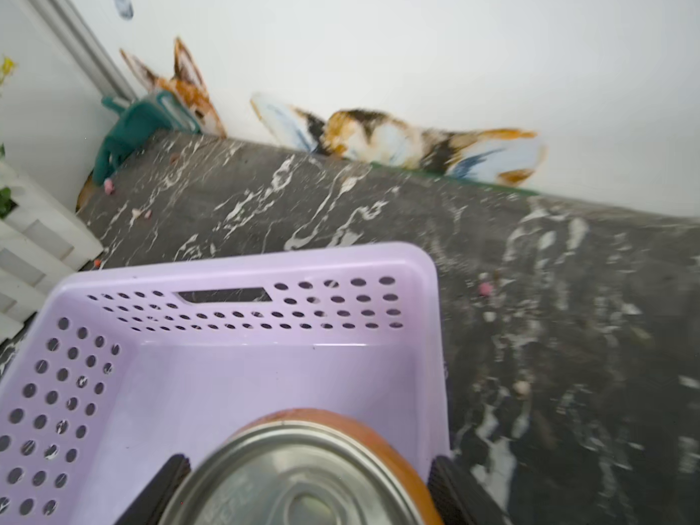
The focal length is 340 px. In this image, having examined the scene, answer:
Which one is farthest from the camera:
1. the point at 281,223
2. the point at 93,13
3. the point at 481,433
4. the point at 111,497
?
the point at 93,13

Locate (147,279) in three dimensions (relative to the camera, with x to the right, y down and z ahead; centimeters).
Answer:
(-13.0, 1.0, 20.1)

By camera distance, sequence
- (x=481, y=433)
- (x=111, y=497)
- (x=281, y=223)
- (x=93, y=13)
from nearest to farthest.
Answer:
(x=481, y=433) → (x=111, y=497) → (x=281, y=223) → (x=93, y=13)

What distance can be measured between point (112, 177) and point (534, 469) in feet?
1.707

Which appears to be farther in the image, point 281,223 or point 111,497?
point 281,223

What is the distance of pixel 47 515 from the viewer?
200 mm

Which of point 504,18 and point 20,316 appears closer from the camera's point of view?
point 504,18

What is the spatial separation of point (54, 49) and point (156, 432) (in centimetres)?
50.3

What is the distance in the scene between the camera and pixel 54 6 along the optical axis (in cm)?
41.4

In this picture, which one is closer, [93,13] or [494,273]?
[494,273]

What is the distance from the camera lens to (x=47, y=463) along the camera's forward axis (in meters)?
0.205

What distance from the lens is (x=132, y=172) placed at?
417mm

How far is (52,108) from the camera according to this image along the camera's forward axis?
0.435 m

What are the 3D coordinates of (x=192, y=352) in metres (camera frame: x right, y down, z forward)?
(-0.128, 0.068, 0.257)

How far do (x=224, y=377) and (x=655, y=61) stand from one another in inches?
12.64

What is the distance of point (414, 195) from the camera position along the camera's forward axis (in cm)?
29.2

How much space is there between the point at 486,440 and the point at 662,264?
14.6 centimetres

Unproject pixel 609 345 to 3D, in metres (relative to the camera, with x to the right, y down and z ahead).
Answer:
(0.143, 0.044, 0.205)

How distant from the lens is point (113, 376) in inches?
9.99

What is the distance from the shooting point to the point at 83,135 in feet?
1.546

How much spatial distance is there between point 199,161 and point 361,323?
30.1 cm

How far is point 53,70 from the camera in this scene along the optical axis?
0.427 m

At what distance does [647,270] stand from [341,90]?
0.266 meters
